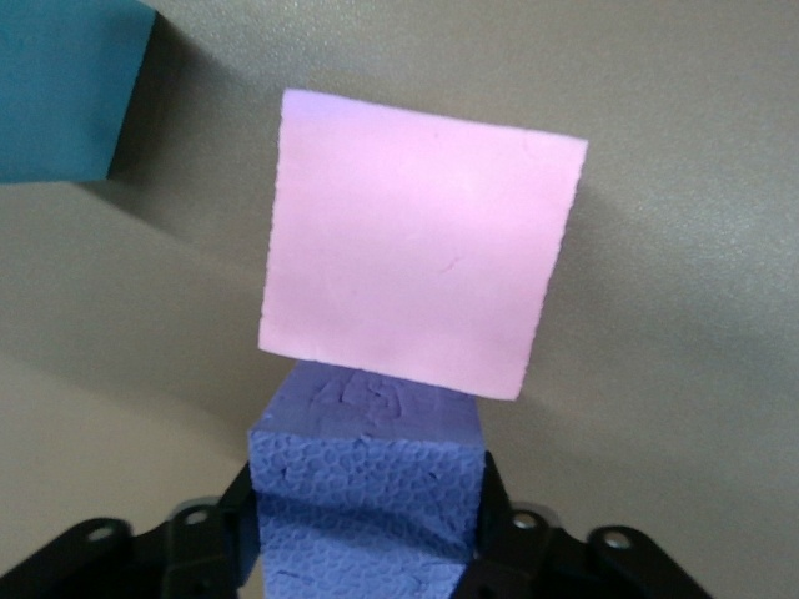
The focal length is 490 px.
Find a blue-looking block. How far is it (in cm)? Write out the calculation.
Position in the image: (367, 461)
Opposite edges: (252, 480), (481, 480)
Size in pixels = 481 - 252 = 229 px
True size ≈ 5.8 cm
Distance from the camera = focal length · true size / size in pixels = 490 · 5.8 / 229 = 12.4 cm
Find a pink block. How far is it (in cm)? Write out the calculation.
Position in the image: (417, 224)
Opposite edges: (273, 222), (551, 270)
Size in pixels = √((551 - 273)² + (270 - 222)²) = 282 px
True size ≈ 6.1 cm
Distance from the camera = focal length · true size / size in pixels = 490 · 6.1 / 282 = 10.6 cm
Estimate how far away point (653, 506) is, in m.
0.184
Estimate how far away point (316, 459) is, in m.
0.122
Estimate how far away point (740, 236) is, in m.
0.153
